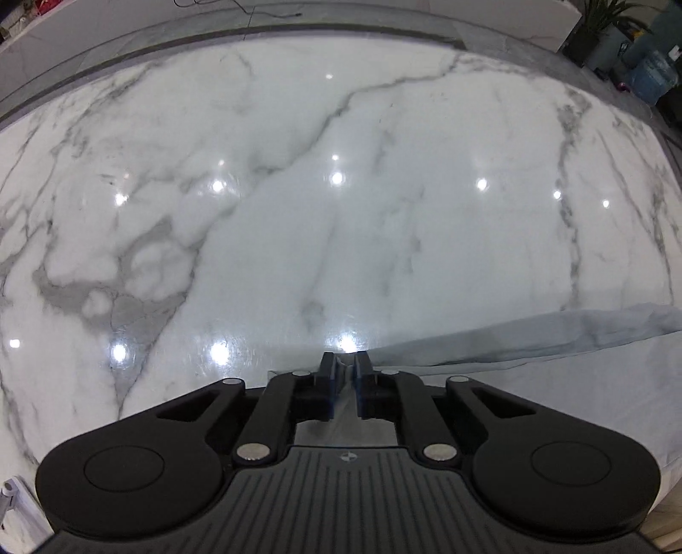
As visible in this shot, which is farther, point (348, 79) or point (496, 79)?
point (496, 79)

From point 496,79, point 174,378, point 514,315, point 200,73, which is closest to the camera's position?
point 174,378

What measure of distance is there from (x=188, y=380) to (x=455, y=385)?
5.88 inches

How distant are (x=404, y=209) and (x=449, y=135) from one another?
0.09m

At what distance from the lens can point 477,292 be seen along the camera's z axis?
0.648 feet

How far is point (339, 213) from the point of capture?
201 mm

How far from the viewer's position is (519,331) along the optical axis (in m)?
0.17

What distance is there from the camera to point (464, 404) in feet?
0.26

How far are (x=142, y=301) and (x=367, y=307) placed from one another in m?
0.14

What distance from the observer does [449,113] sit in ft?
0.78

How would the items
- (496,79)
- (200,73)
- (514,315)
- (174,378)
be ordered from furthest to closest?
(496,79) > (200,73) > (514,315) > (174,378)

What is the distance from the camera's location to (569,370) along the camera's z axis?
0.19m

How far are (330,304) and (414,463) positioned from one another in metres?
0.13

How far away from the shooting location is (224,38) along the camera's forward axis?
0.77 meters

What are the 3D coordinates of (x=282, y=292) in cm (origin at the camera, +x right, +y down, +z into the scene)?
(-3.8, 0.5, 18.5)

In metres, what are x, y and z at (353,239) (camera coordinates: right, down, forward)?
(0.004, -0.028, 0.198)

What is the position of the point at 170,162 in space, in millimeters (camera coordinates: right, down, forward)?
(-132, -91, 199)

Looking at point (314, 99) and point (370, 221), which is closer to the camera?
point (370, 221)

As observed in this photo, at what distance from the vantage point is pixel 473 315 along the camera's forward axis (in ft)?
0.64

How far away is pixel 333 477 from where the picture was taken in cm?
5.3

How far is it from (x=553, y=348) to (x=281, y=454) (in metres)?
0.19

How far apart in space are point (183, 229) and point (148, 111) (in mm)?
136
